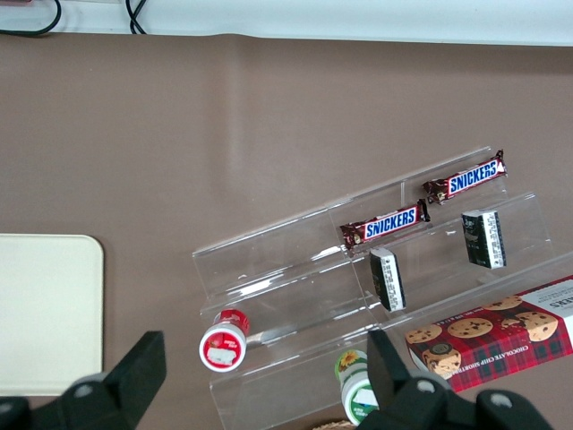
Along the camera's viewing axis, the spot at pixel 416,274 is 58.2 centimeters out.
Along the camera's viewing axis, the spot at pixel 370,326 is 58.3 centimeters out.
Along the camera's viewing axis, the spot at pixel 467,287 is 56.4 centimeters out.
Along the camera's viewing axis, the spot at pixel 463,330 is 40.3 centimeters out.
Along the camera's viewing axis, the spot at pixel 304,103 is 57.4 centimeters out.
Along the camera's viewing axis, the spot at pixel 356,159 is 57.8 centimeters out.
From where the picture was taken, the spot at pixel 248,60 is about 57.1 centimeters away.
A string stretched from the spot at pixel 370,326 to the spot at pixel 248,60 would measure 47.4 centimeters.
